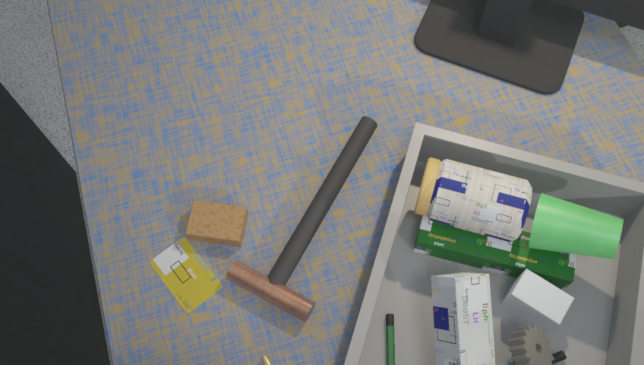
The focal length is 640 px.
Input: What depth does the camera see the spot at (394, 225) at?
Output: 0.738 meters or so.
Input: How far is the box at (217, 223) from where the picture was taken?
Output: The camera is 0.797 meters from the box at (217, 223).
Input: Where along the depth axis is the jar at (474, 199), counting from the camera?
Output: Approximately 0.712 meters.
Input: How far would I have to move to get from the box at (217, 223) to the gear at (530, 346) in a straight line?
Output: Roughly 0.391 meters.
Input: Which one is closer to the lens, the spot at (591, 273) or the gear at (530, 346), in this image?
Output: The gear at (530, 346), it seems.
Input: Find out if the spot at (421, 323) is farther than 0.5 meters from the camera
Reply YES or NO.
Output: YES
